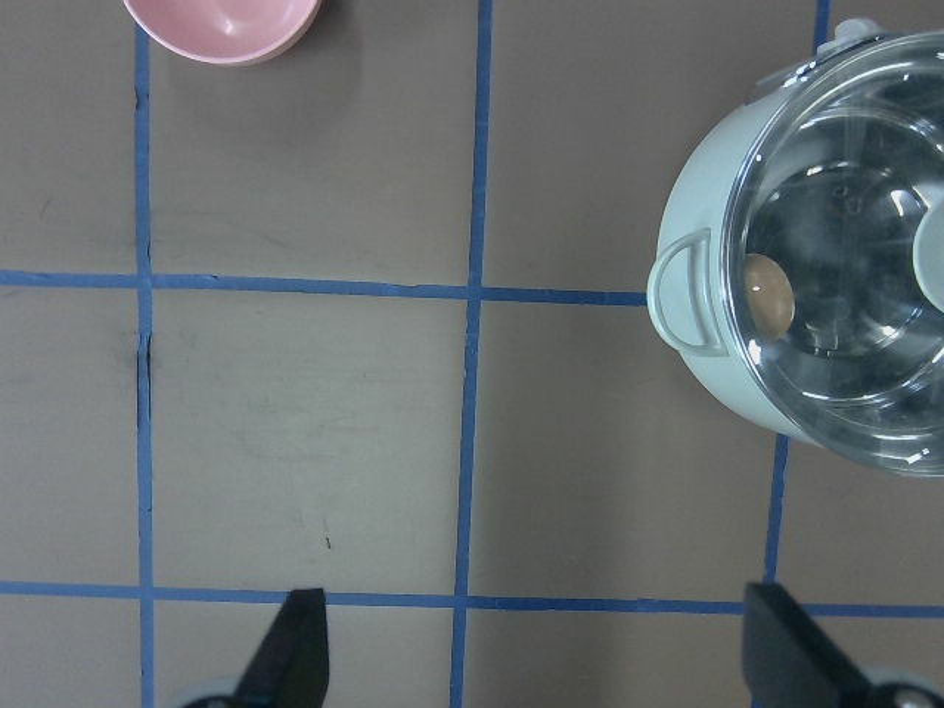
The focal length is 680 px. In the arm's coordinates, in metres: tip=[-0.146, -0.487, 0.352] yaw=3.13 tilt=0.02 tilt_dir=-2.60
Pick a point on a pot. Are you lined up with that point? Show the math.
Pot: at (794, 291)
Where the gripper would land: (484, 388)
Offset right in the picture: about 0.214 m
Offset up in the picture: about 0.071 m
Picture right, in the arm's axes = (cos(yaw), sin(yaw)) = (cos(3.13), sin(3.13)) = (-1.000, 0.012)
Picture up, in the arm's axes = (-sin(yaw), cos(yaw)) = (-0.012, -1.000)
Move = offset right * picture right + offset up * picture up = 0.214 * (-1.000, 0.012) + 0.071 * (-0.012, -1.000) = (-0.215, -0.068) m
Target = tip + move = (-0.146, -0.487) + (-0.215, -0.068) = (-0.361, -0.555) m
Length of the move = sqrt((-0.215)^2 + (-0.068)^2) = 0.225 m
Lined up (within 0.02 m)? 0.225 >= 0.02, so no
